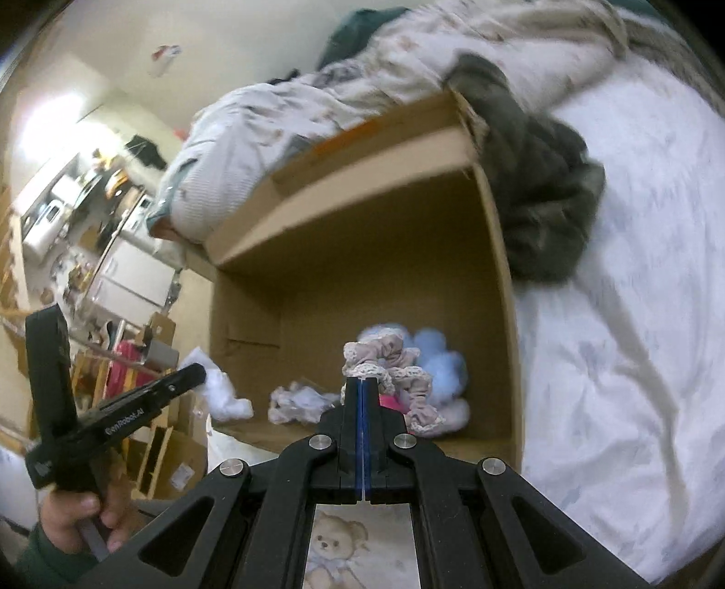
pixel of the box: <364, 254>
point <365, 164> z-depth: 29 cm.
point <272, 350> depth: 34 cm.
depth at the blue plush: 20 cm.
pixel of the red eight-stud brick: Not found.
